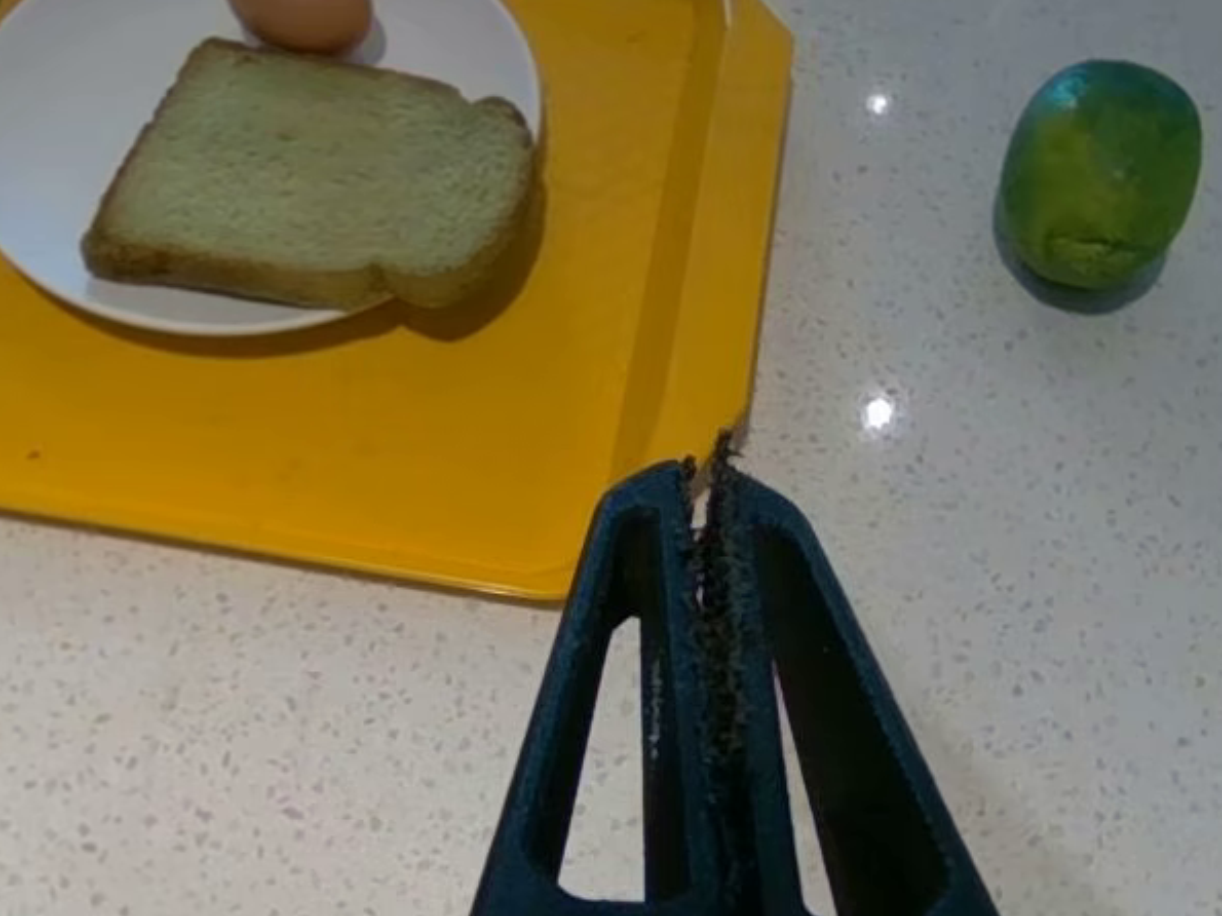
Width of the lime located at (x=1103, y=144) please. I need it in inches.
2.4 inches
Would a 3 inches slot accommodate the bread located at (x=319, y=185) widthwise?
no
The lime located at (x=1103, y=144) to the bread located at (x=319, y=185), how far (inches)?
9.9 inches
